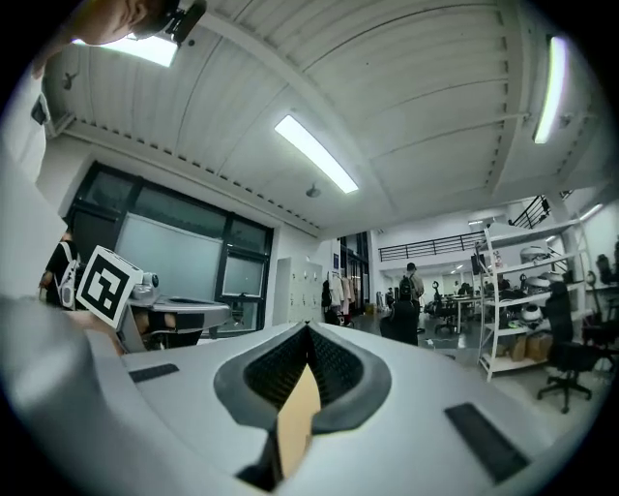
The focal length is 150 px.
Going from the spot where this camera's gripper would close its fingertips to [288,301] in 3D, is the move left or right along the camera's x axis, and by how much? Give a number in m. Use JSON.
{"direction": "left", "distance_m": 0.321}

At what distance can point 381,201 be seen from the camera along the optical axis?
242.0cm

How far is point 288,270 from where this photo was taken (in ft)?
7.951

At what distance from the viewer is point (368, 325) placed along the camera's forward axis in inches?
148.43

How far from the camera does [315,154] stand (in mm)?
1232

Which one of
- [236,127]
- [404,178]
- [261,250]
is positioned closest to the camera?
[236,127]

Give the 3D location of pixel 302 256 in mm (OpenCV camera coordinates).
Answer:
(-154, 121, 3239)

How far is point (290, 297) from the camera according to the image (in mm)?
2307

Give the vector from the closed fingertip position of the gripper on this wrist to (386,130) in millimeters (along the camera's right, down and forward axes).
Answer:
(820, -1323, 1073)

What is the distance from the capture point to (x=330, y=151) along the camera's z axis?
1.543 meters

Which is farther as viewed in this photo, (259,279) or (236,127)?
(259,279)

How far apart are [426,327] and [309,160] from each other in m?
4.532

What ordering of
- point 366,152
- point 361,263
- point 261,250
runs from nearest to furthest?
point 366,152, point 261,250, point 361,263

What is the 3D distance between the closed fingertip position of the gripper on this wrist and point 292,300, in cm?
236.3

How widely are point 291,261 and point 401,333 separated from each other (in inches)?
72.64

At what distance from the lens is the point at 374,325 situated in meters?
3.751

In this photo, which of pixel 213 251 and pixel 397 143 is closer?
pixel 397 143

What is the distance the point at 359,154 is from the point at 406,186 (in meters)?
1.152

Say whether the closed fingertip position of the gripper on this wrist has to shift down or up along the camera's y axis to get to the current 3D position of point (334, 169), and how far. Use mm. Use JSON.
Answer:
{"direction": "up", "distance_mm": 902}

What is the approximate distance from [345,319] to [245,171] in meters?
3.897

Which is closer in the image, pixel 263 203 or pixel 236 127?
pixel 236 127

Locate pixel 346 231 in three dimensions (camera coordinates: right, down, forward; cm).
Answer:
(85.4, -44.9, 325.1)

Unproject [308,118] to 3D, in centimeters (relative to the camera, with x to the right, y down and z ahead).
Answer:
(-1.1, -131.0, 116.3)

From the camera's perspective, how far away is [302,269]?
2.577 metres

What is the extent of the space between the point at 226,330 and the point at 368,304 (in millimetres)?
5540

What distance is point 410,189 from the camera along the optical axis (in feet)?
6.515

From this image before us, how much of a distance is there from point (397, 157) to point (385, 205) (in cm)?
89.6
